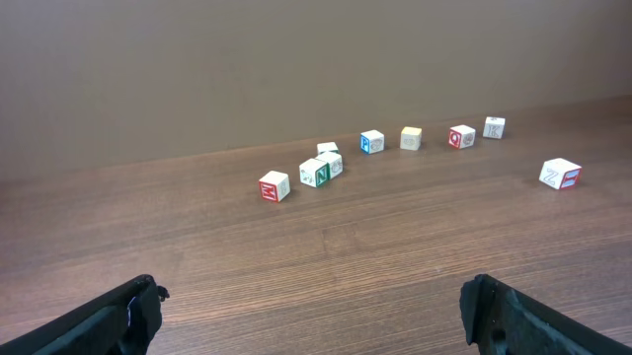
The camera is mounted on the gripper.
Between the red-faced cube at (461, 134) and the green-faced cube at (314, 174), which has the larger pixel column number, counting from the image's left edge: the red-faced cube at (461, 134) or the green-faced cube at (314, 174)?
The red-faced cube
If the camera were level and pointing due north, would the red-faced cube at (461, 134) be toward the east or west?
East
